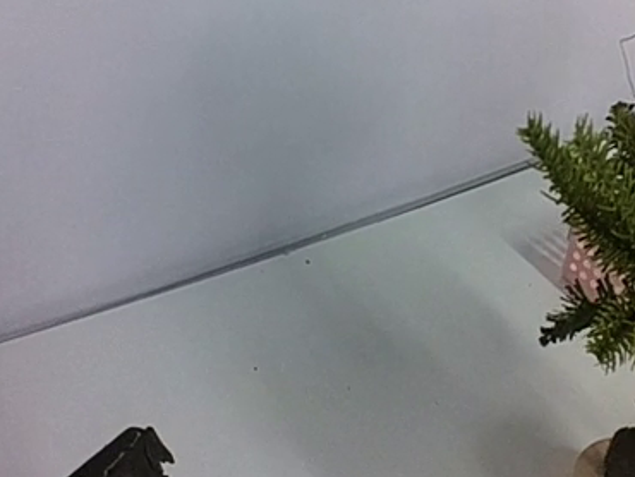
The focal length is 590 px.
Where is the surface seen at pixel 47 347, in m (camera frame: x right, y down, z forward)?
(-0.246, 0.103, 0.492)

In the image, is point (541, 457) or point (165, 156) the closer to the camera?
point (541, 457)

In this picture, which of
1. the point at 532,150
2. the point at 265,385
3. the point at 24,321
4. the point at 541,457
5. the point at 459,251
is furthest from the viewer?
the point at 459,251

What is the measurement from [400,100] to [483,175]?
202 millimetres

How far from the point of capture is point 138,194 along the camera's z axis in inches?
20.17

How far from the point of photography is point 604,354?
6.77 inches

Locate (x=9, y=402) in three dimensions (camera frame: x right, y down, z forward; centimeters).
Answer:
(-26.3, 14.4, 44.4)

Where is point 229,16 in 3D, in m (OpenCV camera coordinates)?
(-0.075, -0.178, 0.450)

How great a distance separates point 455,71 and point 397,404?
0.355 meters

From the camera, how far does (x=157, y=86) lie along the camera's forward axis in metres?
0.458

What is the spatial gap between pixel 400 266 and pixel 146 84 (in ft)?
0.994

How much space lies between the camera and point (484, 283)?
1.864ft

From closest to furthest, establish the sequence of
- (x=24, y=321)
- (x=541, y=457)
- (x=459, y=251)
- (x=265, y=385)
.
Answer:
1. (x=541, y=457)
2. (x=265, y=385)
3. (x=24, y=321)
4. (x=459, y=251)

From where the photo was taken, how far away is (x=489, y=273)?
57.9 centimetres

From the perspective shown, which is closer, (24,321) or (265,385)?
(265,385)

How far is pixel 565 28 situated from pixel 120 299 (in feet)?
1.977

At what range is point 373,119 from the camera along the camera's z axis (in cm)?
58.8

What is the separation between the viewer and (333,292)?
1.839 feet

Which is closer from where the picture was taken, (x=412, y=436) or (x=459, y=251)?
(x=412, y=436)

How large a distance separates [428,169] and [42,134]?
0.427m

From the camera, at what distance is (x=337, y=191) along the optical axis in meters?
0.624

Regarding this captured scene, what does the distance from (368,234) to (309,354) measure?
174 mm

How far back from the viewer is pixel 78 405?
0.449 m
